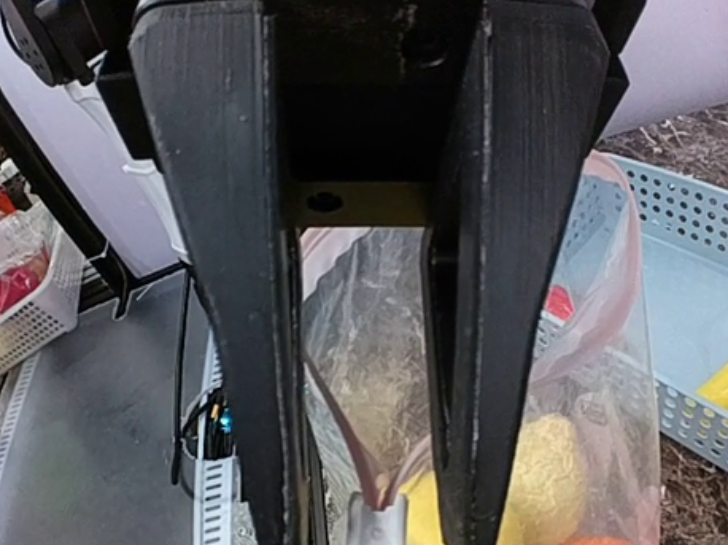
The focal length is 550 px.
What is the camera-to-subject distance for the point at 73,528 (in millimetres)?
477

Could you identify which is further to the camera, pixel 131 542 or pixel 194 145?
pixel 131 542

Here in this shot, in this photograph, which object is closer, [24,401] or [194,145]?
[194,145]

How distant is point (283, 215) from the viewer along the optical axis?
6.7cm

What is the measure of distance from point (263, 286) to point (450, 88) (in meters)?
0.046

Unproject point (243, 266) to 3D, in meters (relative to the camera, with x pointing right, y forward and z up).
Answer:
(-0.014, 0.065, 0.001)

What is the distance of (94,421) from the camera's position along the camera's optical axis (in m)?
0.584

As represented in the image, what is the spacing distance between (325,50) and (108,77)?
0.044 meters

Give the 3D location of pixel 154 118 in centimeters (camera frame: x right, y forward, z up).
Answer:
(-2.7, 6.5, 2.0)

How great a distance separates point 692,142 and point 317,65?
0.677 m

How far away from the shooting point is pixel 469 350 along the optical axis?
0.068 meters

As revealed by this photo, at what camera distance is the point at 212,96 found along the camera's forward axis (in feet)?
0.212

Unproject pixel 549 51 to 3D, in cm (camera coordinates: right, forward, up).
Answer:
(2.5, 6.8, 3.0)

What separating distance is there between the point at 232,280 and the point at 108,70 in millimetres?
57

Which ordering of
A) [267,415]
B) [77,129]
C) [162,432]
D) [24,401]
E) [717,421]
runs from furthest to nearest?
[24,401]
[77,129]
[162,432]
[717,421]
[267,415]

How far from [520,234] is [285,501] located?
4.5 cm

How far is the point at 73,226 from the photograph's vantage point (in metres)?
0.686

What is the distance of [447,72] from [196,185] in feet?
0.141

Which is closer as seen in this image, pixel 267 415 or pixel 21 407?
pixel 267 415

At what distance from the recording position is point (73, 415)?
60.5 centimetres

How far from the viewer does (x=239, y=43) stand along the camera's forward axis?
2.56 inches

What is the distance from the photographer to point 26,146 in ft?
1.971

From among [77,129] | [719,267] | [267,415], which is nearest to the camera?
[267,415]
